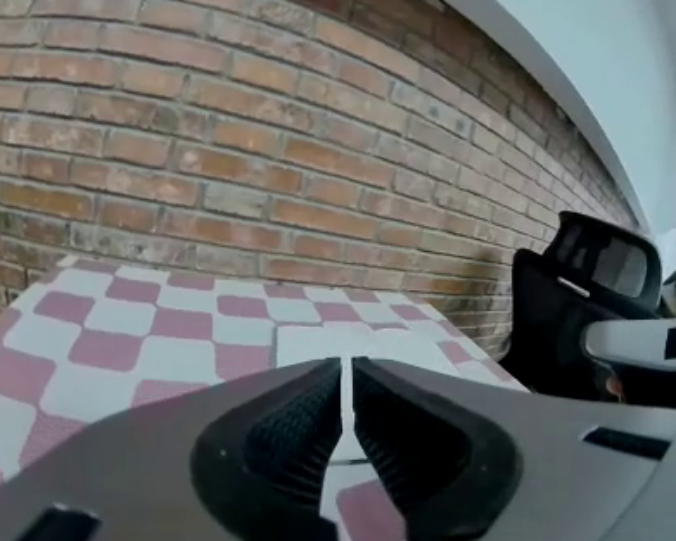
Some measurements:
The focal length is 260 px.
- Assess if point (440, 265) is at a larger distance from the camera than point (191, 201). (yes/no)
- yes
- From where this photo was taken, how far away is the brick wall at pixel (142, 114) in centimeters? Roughly is fine. Reply in plain English.
- I'd say 32 cm.
- What depth does the camera see point (256, 223) at in centimeters? Roughly is fine. Reply in plain English.
- Depth: 47 cm.
- Determine whether point (509, 286) or point (201, 130) is closer to the camera. Reply in plain English.
- I'd say point (201, 130).
- Tell me how far into the scene point (535, 225) sits, measured from the camera. Use centimeters. Roughly is fine. Reply in plain English.
- About 78 cm from the camera.
- At what distance from the camera does point (270, 144) appear in centimeters? Roughly is fine. Reply in plain English.
- It's 41 cm away.
- What is the Euclidean distance between point (201, 130) and the brick wall at pixel (142, 114) in centimeters? Roughly is fine. Reply in plain English.
- It comes to 10 cm.
- What is the true 3D distance from point (256, 223) to point (440, 265) in centimeters? Roughly is fine. Reply in plain English.
- It comes to 48 cm.
